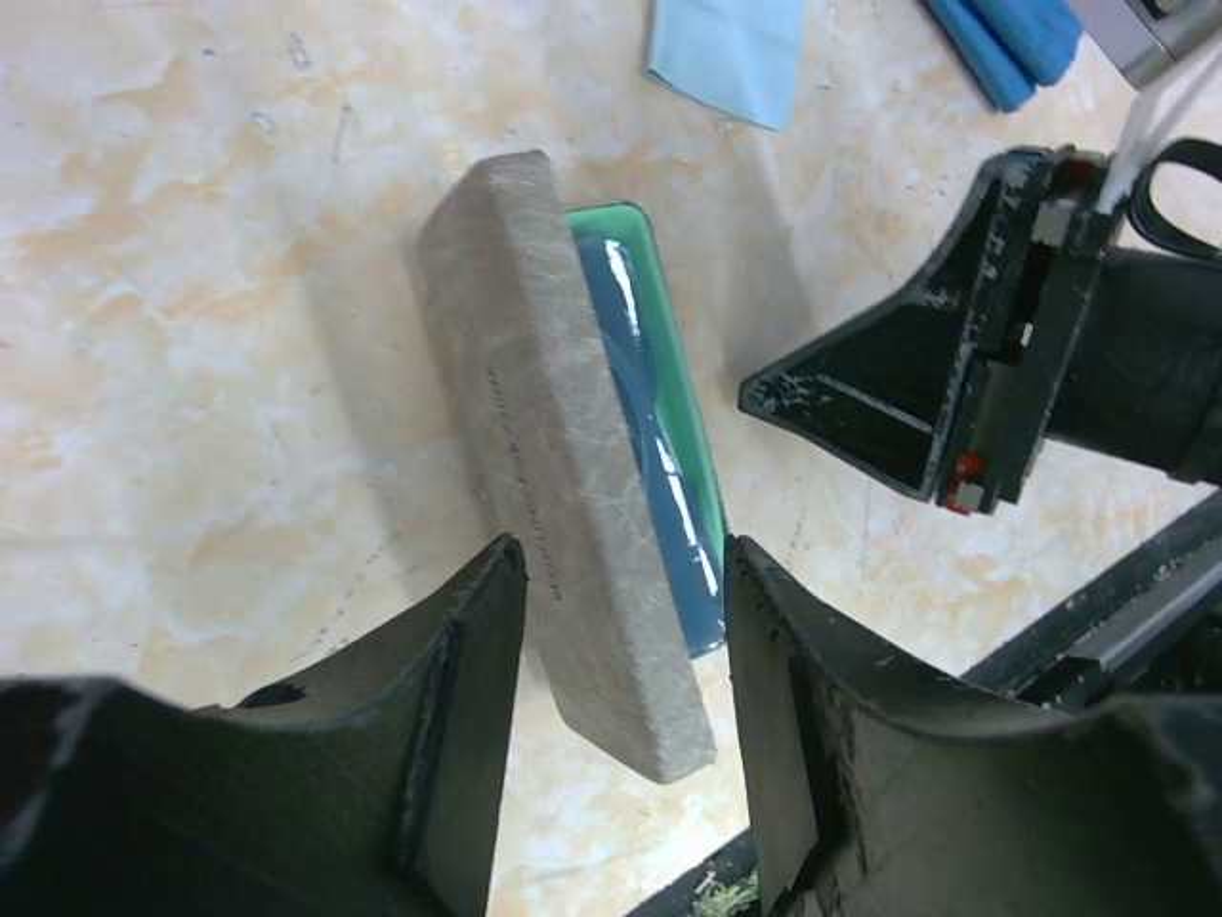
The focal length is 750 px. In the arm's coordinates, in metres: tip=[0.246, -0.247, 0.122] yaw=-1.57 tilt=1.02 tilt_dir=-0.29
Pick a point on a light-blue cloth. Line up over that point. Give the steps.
Light-blue cloth: pixel (722, 52)
Going straight down, the gripper lands at: (559, 549)
Error right in the picture ≈ 0.087 m
Error up in the picture ≈ 0.191 m
Picture right, in the arm's axes = (cos(yaw), sin(yaw)) = (cos(-1.57), sin(-1.57)) = (0.001, -1.000)
Picture up, in the arm's axes = (-sin(yaw), cos(yaw)) = (1.000, 0.001)
Move = error right × picture right + error up × picture up = 0.087 × (0.001, -1.000) + 0.191 × (1.000, 0.001) = (0.191, -0.087) m
Target = tip + move = (0.246, -0.247) + (0.191, -0.087) = (0.437, -0.334) m
Length of the move = √(0.191² + (-0.087)²) = 0.210 m
Lined up before moving (within 0.02 m)? 0.210 ≥ 0.02, so no
